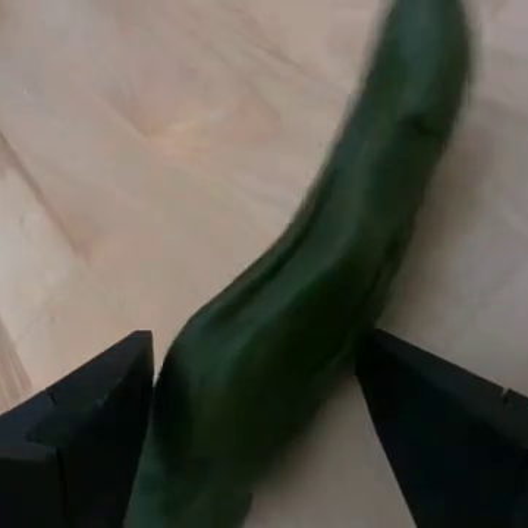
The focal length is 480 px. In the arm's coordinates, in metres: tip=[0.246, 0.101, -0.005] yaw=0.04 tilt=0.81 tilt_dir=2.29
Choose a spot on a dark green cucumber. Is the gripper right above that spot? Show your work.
Dark green cucumber: at (342, 279)
Spot straight below the gripper: (256, 346)
Error right in the picture ≈ 0.022 m
Error up in the picture ≈ 0.013 m
Picture right, in the arm's axes = (cos(yaw), sin(yaw)) = (cos(0.04), sin(0.04)) = (0.999, 0.040)
Picture up, in the arm's axes = (-sin(yaw), cos(yaw)) = (-0.040, 0.999)
Move = error right × picture right + error up × picture up = 0.022 × (0.999, 0.040) + 0.013 × (-0.040, 0.999) = (0.021, 0.014) m
Target = tip + move = (0.246, 0.101) + (0.021, 0.014) = (0.267, 0.115) m
Length of the move = √(0.021² + 0.014²) = 0.025 m
Lined up (within 0.02 m)? 0.025 ≥ 0.02, so no
